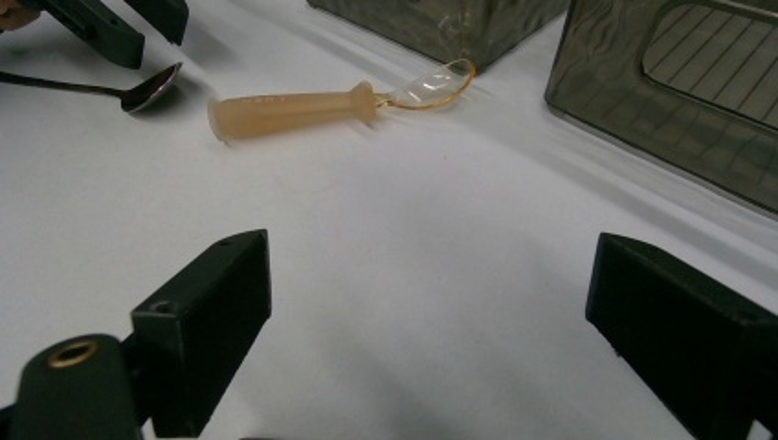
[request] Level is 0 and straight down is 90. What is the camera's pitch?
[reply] 53°
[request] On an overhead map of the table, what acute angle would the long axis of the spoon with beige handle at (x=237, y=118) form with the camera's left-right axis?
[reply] 19°
